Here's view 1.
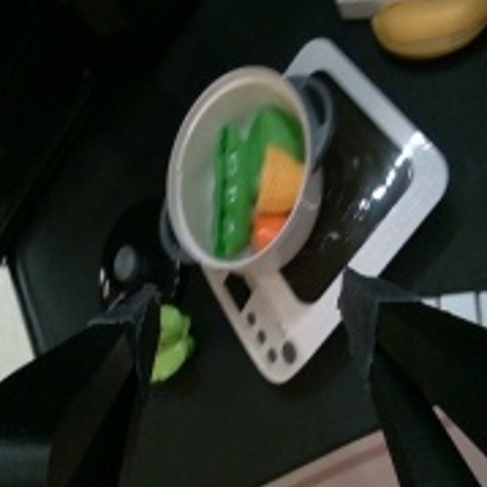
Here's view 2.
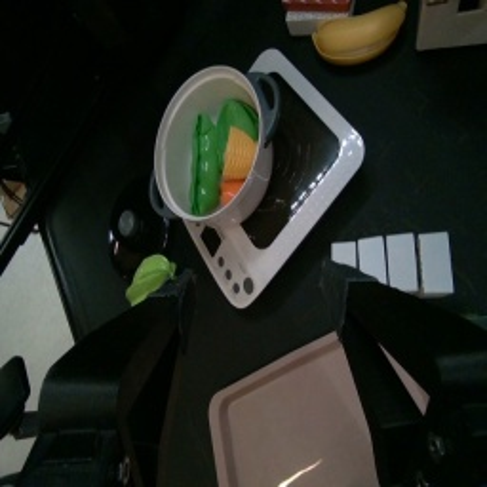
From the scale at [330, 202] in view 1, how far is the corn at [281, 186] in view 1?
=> 4.7 centimetres
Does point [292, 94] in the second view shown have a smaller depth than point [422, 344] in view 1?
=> no
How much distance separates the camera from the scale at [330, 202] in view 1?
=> 33.2 centimetres
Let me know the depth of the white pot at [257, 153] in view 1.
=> 31.9 centimetres
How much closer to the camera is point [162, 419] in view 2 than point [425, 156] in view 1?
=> 20.3 centimetres
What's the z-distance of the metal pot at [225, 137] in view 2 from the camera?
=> 28.7 centimetres
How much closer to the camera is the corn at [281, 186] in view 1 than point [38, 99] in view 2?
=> 24.0 centimetres
